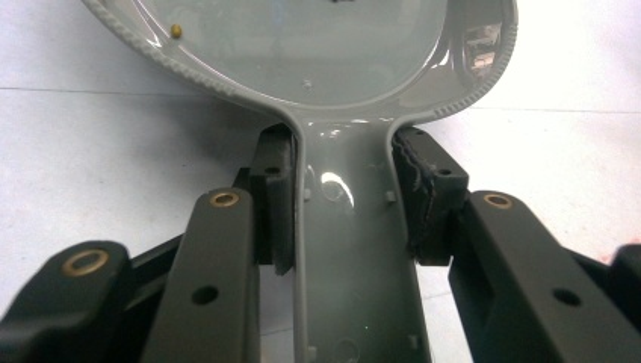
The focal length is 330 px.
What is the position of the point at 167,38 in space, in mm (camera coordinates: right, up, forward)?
(-50, 46, 106)

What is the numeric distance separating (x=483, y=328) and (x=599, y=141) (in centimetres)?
21.3

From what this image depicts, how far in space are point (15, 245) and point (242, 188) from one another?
0.240 feet

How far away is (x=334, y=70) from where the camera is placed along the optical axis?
0.128m

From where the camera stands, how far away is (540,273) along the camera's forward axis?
2.20 inches

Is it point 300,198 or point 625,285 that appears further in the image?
point 300,198

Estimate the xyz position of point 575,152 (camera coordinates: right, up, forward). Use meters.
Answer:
(0.155, 0.018, 0.198)

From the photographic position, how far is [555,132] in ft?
0.653

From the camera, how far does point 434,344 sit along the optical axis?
0.125 metres

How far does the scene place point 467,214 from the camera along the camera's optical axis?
0.075 m

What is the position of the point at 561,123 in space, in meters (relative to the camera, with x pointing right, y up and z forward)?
(0.152, 0.037, 0.205)

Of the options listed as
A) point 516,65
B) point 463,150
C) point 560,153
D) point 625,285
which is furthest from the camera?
point 516,65

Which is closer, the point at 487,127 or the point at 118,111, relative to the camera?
the point at 118,111

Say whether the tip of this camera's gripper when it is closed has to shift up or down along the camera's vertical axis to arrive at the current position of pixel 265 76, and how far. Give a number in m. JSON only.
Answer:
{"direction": "up", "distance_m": 0.033}

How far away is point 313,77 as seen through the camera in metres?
0.124

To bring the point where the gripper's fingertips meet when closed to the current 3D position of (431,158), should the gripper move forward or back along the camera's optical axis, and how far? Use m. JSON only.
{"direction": "back", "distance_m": 0.024}

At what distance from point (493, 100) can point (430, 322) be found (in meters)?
0.136

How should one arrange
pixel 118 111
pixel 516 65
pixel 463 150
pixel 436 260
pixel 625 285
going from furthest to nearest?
pixel 516 65, pixel 463 150, pixel 118 111, pixel 436 260, pixel 625 285

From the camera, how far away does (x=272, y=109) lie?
9.4 cm

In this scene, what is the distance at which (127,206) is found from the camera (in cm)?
11.1

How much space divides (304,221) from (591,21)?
33.0cm

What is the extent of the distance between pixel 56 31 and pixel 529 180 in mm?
228

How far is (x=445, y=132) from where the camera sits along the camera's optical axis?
0.171 metres

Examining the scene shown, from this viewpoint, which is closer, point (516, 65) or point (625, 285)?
point (625, 285)

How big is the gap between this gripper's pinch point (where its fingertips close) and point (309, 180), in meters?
0.018

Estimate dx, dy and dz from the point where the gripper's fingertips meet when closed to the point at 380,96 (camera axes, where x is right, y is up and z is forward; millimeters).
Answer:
(18, 29, 19)

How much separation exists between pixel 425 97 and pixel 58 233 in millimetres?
128
